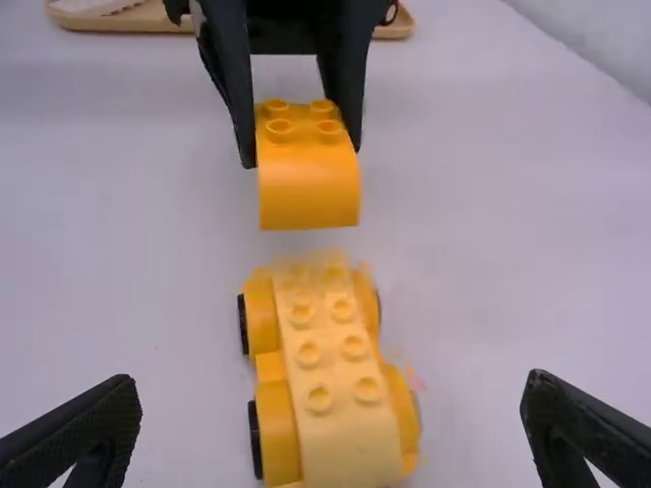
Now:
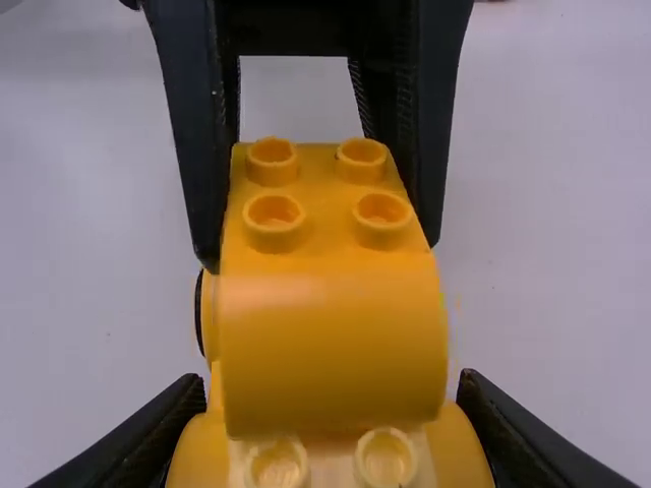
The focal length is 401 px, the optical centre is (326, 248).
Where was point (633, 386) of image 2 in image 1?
[486, 350]
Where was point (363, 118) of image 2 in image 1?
moved
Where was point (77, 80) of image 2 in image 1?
[47, 126]
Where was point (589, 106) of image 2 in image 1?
[470, 148]
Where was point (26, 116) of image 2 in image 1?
[11, 166]
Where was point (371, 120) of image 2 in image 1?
moved
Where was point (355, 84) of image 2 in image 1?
moved
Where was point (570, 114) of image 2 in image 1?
[457, 156]
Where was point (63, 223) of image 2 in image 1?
[85, 268]
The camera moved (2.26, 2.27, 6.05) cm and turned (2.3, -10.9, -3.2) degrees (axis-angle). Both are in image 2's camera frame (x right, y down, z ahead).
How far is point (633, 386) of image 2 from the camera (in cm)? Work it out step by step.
Match in image 1: (486, 350)
Lens distortion: small
With the camera's turn undone = (486, 350) rotated by (-2.3, 10.9, 3.2) degrees = (578, 391)
Parallax in x = 578 - 633 = -55 px
Pixels from centre = 578 - 326 = 252 px
Depth = (focal length * move right - pixels from centre * move ahead) / parallax = (401 * 2.26 - 252 * 6.05) / (-55) = (906.26 - 1524.6) / (-55) = -618.34 / (-55) = 11.2 cm
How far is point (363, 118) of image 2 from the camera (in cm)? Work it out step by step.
Match in image 1: it moved, so can't triangulate
Estimated depth ~ 10.9 cm
